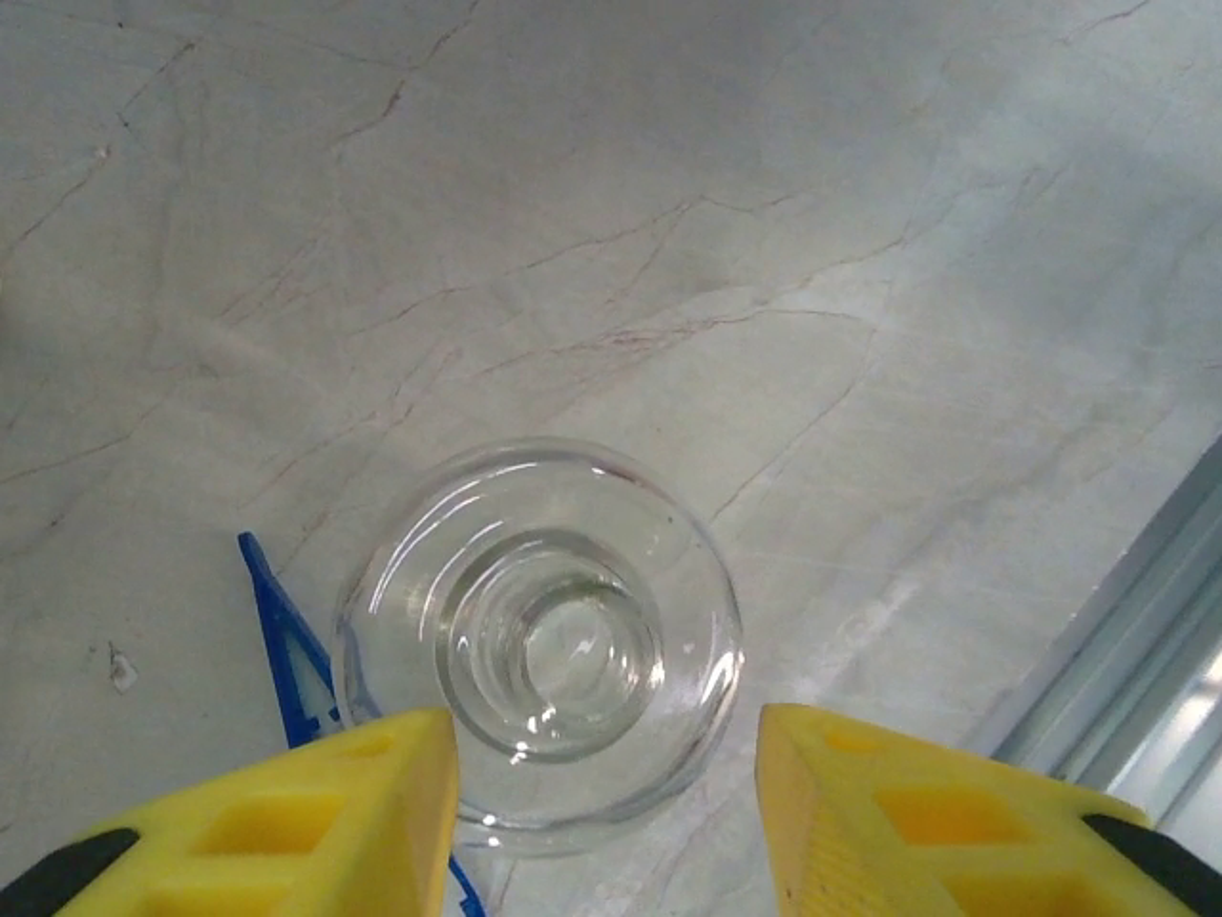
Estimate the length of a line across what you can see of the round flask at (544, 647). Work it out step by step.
True size ≈ 9.8 cm
Endpoints: (415, 494), (670, 796)
Size in pixels = √((670 - 415)² + (796 - 494)²) = 395 px
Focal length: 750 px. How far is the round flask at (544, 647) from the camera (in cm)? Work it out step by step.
Depth = focal length × true size / size in pixels = 750 × 9.8 / 395 = 18.6 cm
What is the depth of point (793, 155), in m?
0.221
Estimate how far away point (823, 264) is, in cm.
21.7
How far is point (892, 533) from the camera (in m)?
0.207
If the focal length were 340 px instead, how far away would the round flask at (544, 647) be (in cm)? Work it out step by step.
Depth = focal length × true size / size in pixels = 340 × 9.8 / 395 = 8.4 cm
